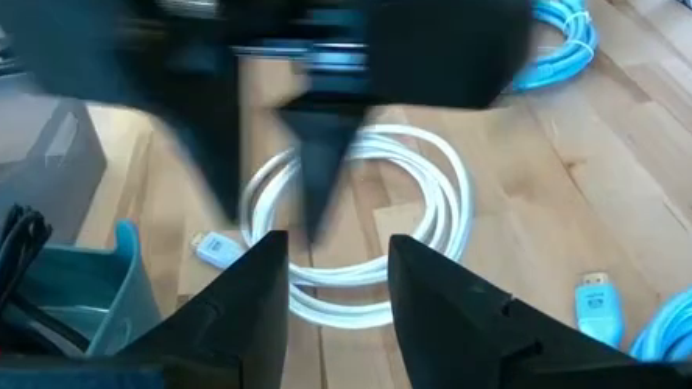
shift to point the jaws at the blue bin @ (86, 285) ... left 13.9 cm / down 12.1 cm
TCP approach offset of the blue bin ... 17.3 cm
